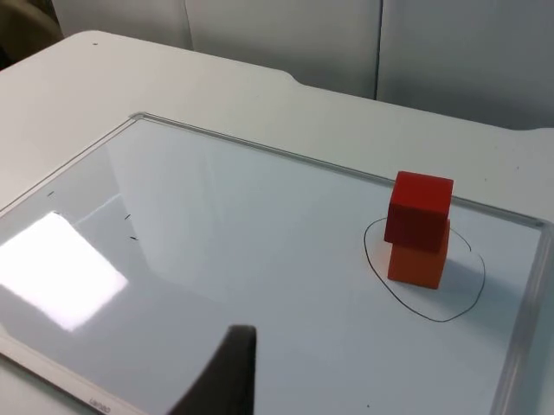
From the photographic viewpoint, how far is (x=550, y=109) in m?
0.75

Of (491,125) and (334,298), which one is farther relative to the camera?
(491,125)

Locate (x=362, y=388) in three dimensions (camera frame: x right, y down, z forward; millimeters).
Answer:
(71, 136, 436)

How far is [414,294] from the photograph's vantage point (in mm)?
508

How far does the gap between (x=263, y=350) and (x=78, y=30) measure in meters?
1.02

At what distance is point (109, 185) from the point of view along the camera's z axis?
26.39 inches

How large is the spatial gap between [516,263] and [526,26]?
1.172ft

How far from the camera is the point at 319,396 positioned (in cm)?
43.3

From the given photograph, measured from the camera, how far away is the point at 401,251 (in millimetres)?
487

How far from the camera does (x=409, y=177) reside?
0.48 m

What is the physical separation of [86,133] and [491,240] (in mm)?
570

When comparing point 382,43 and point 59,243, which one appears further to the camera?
point 382,43

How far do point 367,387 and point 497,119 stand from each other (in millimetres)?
533

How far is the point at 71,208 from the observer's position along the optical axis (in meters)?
0.64

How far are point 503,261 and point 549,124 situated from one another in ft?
1.10

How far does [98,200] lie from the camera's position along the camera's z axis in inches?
25.51

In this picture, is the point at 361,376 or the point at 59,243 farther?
the point at 59,243

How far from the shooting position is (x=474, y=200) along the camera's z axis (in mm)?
618

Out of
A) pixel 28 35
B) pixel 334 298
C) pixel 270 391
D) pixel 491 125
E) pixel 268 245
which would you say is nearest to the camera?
pixel 270 391

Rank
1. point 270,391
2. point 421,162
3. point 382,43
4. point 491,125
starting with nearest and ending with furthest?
1. point 270,391
2. point 421,162
3. point 491,125
4. point 382,43

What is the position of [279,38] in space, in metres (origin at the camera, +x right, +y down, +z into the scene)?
(0.005, -0.323, 0.927)

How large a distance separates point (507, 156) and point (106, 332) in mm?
528

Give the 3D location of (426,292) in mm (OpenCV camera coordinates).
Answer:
(144, 67, 509)
